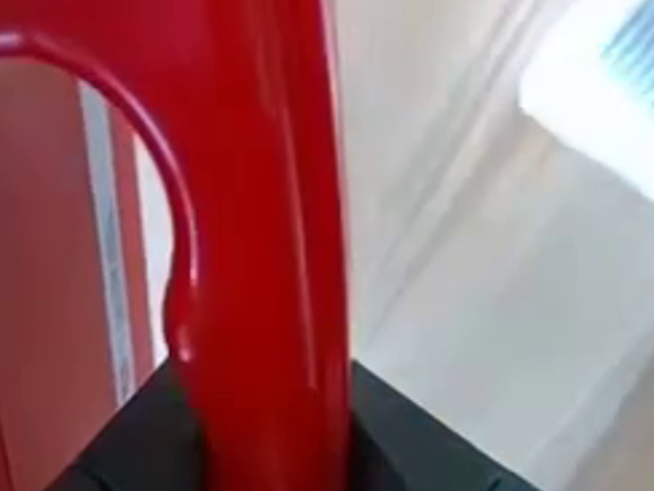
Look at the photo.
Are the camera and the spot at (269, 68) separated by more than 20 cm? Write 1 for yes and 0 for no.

0

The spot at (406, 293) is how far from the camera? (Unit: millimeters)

284 mm

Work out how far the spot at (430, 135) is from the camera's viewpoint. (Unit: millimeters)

268 mm

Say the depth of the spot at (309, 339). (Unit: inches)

3.4 in

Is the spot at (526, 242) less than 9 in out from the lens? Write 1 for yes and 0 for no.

0

